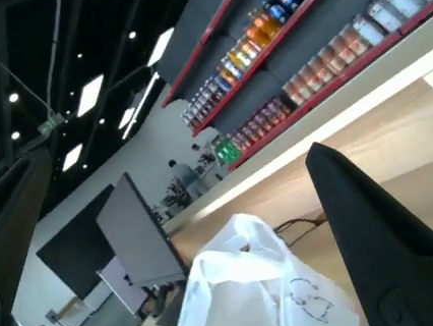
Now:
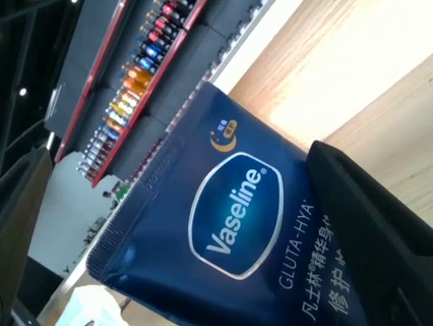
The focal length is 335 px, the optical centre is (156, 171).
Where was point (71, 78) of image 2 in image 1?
[189, 23]
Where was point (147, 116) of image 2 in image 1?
[264, 71]
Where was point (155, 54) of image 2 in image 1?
[289, 1]
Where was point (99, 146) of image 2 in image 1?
[207, 96]
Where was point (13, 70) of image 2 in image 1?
[126, 12]
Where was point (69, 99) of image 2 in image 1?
[184, 44]
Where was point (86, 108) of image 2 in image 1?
[202, 55]
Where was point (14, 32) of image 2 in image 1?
out of view
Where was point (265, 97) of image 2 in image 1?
out of view
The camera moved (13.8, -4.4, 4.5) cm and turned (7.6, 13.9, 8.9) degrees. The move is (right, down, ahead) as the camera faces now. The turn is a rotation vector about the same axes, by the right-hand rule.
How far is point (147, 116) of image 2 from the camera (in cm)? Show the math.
Same point in image 1: (264, 71)
Lens distortion: small
With the camera's turn undone = (264, 71) rotated by (-7.6, -13.9, -8.9) degrees = (165, 113)
Disparity in x = 165 - 147 = 18 px
Pixels from centre = 165 - 156 = 9 px
Depth = (focal length * move right - pixels from centre * move ahead) / disparity = (335 * 13.8 - 9 * 4.5) / 18 = (4623 - 40.5) / 18 = 4582.5 / 18 = 254.6 cm
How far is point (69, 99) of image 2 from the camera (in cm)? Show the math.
Same point in image 1: (184, 44)
Lens distortion: small
With the camera's turn undone = (184, 44) rotated by (-7.6, -13.9, -8.9) degrees = (87, 95)
Disparity in x = 87 - 69 = 18 px
Pixels from centre = 87 - 156 = -69 px
Depth = (focal length * move right - pixels from centre * move ahead) / disparity = (335 * 13.8 - (-69) * 4.5) / 18 = (4623 - (-310.5)) / 18 = 4933.5 / 18 = 274.1 cm
